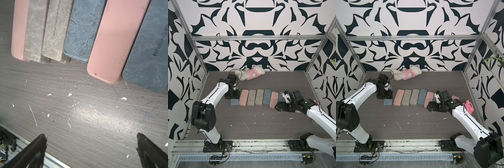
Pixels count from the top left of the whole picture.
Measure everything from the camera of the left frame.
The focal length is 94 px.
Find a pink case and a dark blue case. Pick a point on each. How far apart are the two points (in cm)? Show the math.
Pink case: at (115, 44), depth ≈ 16.5 cm
Dark blue case: at (158, 44), depth ≈ 13.6 cm
Difference in the image plane ≈ 5.8 cm
Depth difference = 16.5 − 13.6 = 2.9 cm
Straight-line distance = √(difference in the image plane² + depth difference²) = √(5.8² + 2.9²) = 6.5 cm
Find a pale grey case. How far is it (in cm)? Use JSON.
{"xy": [54, 32], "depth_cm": 21.7}
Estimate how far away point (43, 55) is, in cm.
23.9
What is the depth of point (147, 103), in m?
0.175
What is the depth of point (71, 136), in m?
0.263
